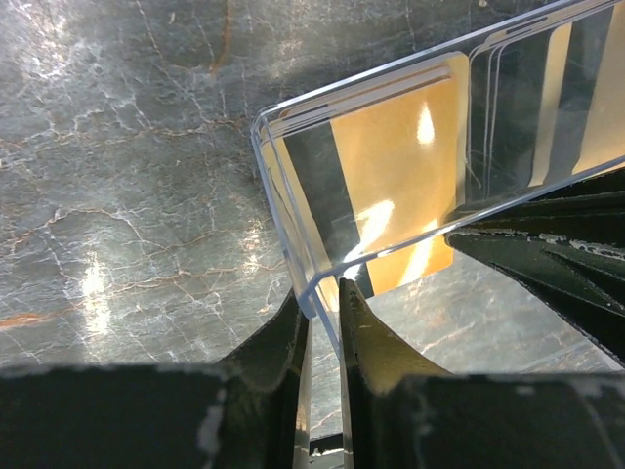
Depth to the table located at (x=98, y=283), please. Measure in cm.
14.7
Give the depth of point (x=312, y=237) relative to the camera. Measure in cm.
13.5
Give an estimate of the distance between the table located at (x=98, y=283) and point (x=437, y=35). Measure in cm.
13.4
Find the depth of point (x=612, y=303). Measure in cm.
11.9
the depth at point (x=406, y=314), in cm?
22.1
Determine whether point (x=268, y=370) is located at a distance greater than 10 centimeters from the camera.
nope
